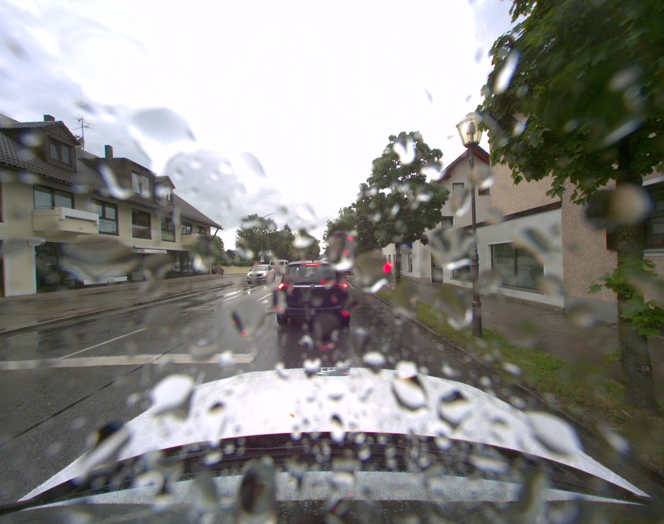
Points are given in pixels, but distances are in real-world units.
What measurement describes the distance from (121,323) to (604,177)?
10426 mm

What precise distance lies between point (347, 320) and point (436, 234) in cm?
1608

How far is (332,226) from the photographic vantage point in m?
50.5

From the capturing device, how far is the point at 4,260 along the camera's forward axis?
12.3m

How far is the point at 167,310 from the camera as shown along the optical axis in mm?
10130

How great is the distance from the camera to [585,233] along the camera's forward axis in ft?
22.7

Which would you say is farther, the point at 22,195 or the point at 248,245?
the point at 248,245

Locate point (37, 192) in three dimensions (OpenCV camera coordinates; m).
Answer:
(-15.19, -3.52, 13.99)

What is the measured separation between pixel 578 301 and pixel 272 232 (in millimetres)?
50150

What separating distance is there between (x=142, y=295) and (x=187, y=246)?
14.5m

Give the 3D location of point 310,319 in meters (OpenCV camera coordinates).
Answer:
(-0.49, 1.27, 6.26)

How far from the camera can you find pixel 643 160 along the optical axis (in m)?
2.35

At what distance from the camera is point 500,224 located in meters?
10.4

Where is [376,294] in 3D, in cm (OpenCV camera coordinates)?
(200, 148, 1288)

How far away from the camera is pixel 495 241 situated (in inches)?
422

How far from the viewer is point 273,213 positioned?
159 ft

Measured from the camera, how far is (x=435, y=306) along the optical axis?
928 centimetres

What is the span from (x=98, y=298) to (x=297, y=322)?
42.6ft

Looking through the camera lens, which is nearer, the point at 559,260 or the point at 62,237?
the point at 559,260

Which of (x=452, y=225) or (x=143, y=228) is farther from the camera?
(x=143, y=228)

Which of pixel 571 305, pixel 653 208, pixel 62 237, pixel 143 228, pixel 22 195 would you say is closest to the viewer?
pixel 653 208

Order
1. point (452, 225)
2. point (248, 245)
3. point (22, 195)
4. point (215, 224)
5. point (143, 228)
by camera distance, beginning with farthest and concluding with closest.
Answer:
point (248, 245) → point (215, 224) → point (143, 228) → point (452, 225) → point (22, 195)

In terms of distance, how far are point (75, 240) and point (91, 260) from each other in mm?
1783
